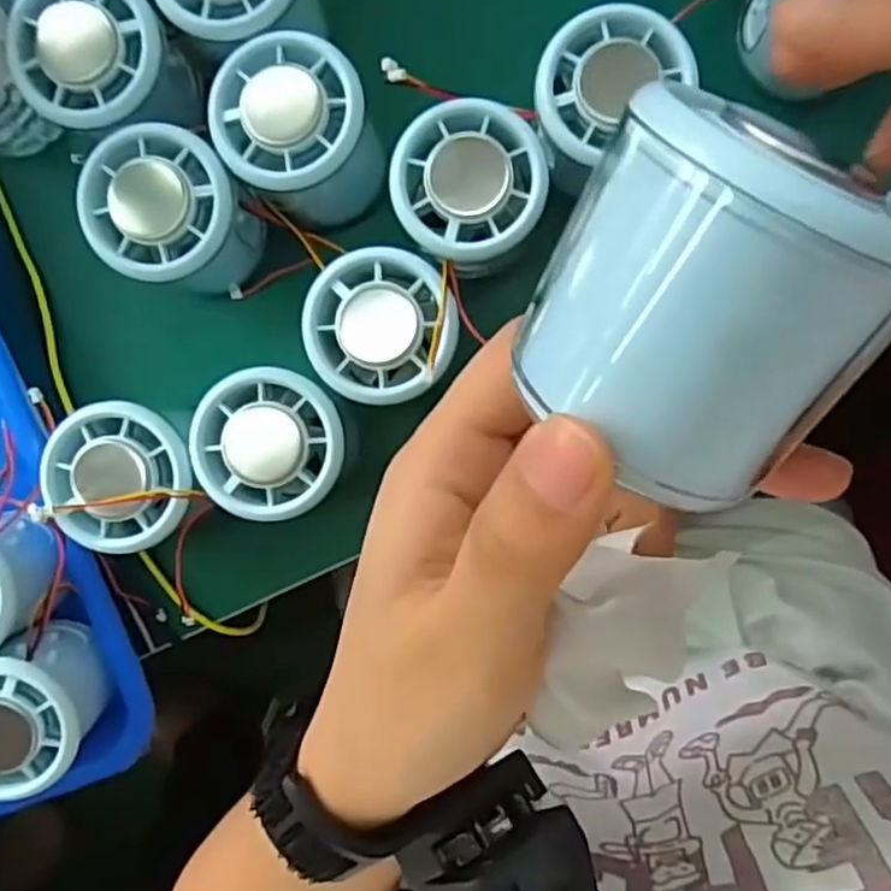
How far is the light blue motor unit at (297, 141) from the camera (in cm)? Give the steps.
Edges: (302, 31), (302, 223)
Actual size ≈ 7.6 cm
Size in the image = 223 - 31 = 192 px
Focal length ≈ 760 px
Distance = focal length * actual size / size in the image = 760 * 7.6 / 192 = 30.1 cm
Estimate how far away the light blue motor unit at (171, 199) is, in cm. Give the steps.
Edges: (79, 225), (265, 226)
Actual size ≈ 7.5 cm
Size in the image = sqrt((265 - 79)^2 + (226 - 225)^2) = 186 px
Distance = focal length * actual size / size in the image = 760 * 7.5 / 186 = 30.6 cm
